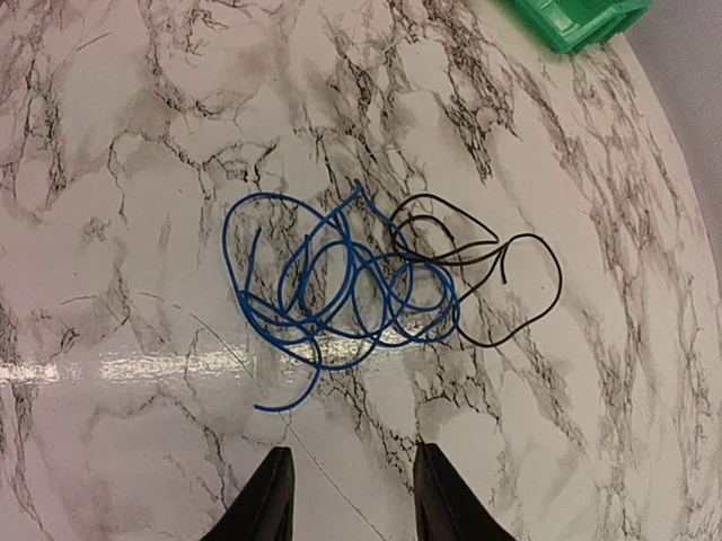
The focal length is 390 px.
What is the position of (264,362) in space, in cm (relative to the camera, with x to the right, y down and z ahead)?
(-4.3, 4.7, 18.6)

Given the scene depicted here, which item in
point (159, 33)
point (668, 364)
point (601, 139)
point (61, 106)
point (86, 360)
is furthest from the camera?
point (601, 139)

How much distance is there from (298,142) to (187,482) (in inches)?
7.69

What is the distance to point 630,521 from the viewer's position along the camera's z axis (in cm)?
21.2

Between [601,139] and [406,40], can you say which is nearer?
[406,40]

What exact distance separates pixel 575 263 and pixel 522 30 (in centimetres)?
22.7

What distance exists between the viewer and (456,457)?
196mm

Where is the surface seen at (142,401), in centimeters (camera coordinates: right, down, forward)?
(-10.4, 6.7, 16.7)

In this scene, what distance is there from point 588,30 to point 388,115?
212mm

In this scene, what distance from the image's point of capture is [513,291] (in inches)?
8.94

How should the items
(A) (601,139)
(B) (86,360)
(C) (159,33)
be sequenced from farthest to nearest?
(A) (601,139) → (C) (159,33) → (B) (86,360)

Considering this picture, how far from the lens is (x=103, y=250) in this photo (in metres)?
0.18

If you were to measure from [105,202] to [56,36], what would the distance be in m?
0.16

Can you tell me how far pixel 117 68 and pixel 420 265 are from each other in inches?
9.21

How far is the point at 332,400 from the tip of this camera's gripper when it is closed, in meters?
0.10

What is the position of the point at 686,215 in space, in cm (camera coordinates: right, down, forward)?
(35.3, -5.5, 30.2)

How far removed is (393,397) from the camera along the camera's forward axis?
0.645 ft

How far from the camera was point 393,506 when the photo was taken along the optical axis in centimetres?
18.2

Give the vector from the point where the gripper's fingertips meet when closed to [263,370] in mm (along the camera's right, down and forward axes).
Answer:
(-45, -1, 91)

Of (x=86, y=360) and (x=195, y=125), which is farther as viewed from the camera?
(x=195, y=125)

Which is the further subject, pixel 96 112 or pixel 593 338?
pixel 593 338

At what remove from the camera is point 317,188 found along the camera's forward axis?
213 millimetres

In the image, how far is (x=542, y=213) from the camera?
247 mm

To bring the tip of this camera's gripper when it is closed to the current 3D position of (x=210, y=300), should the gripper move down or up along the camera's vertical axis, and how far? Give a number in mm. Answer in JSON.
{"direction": "up", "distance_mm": 35}

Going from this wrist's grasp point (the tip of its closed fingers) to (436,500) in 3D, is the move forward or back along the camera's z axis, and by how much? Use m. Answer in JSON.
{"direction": "back", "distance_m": 0.019}

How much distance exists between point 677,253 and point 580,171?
0.480ft

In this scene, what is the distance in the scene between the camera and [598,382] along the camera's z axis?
0.23 meters
